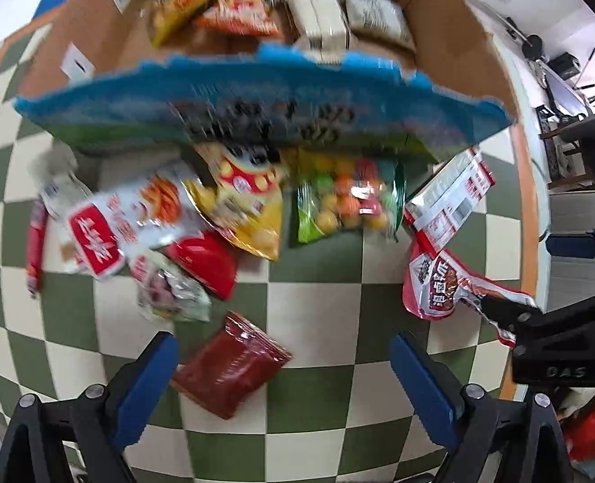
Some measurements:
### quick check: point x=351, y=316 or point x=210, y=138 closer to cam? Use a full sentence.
Of point x=210, y=138 and point x=351, y=316, the one nearer the lens is point x=210, y=138.

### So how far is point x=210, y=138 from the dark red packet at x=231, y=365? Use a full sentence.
Measured point to point, point x=210, y=138 and the dark red packet at x=231, y=365 are 7.1 inches apart.

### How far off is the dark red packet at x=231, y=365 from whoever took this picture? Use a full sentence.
The dark red packet at x=231, y=365 is at a depth of 8.1 inches.

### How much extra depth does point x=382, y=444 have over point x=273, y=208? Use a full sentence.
The range offset of point x=382, y=444 beyond point x=273, y=208 is 1.3 inches.

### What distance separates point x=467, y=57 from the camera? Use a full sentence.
The camera depth at point x=467, y=57 is 5.8 inches.

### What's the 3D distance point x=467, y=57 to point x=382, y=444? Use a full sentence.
The real-world distance between point x=467, y=57 and point x=382, y=444 is approximately 14.9 inches.

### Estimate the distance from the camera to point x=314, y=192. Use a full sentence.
The depth of point x=314, y=192 is 8.5 inches.

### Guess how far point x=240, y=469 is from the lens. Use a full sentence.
Along the camera's viewing axis, point x=240, y=469 is 8.3 inches out.

